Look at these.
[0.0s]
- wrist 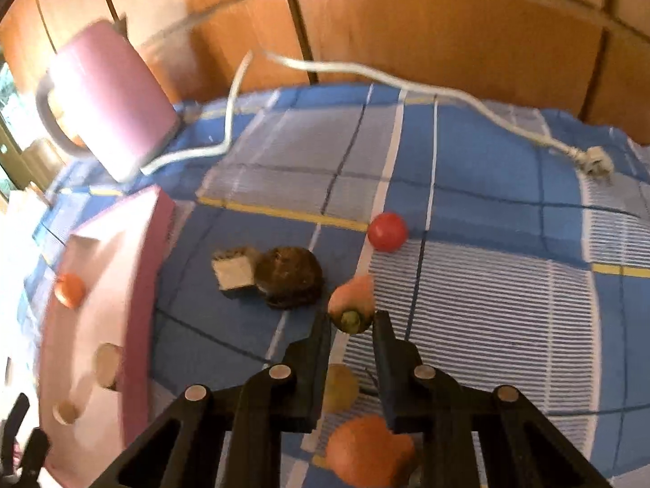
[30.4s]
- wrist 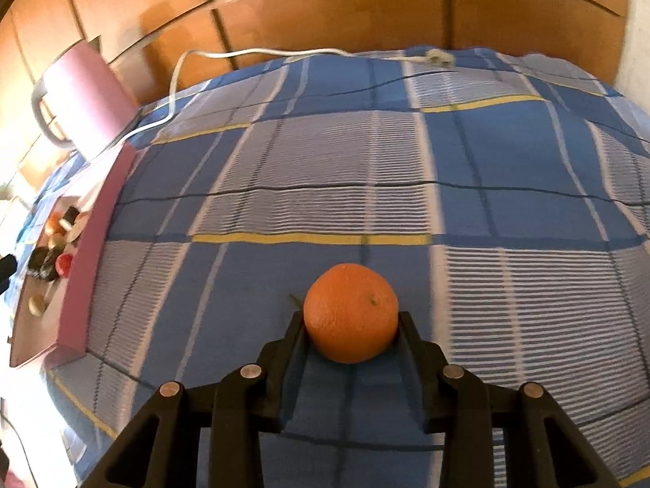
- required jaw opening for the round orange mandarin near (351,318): 39 millimetres
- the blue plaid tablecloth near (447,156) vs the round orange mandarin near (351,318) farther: the blue plaid tablecloth
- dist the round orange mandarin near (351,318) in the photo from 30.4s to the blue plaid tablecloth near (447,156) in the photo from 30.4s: 154 millimetres
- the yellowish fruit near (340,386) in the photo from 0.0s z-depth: 124 millimetres
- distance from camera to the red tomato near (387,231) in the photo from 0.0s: 174 millimetres
